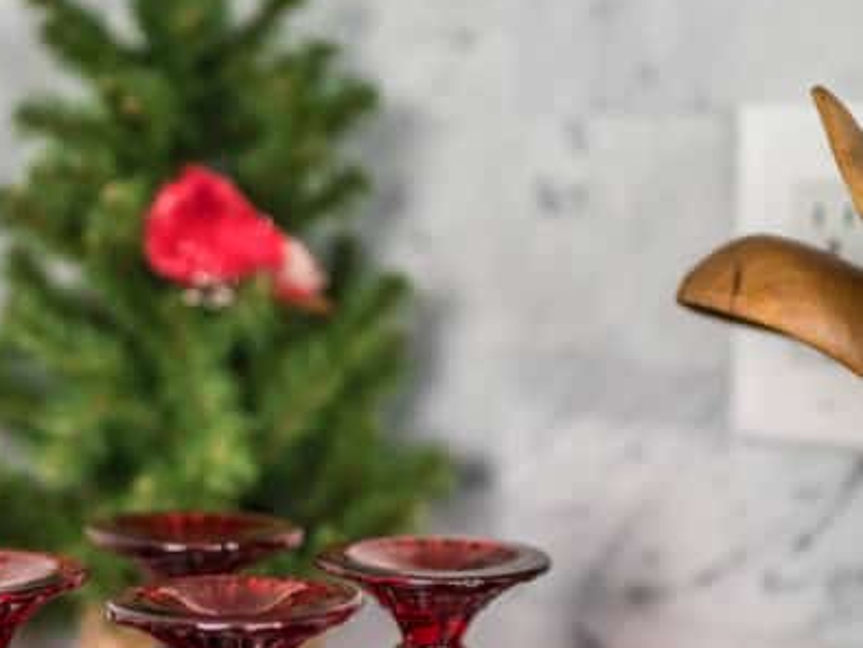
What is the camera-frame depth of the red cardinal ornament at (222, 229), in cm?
103.5
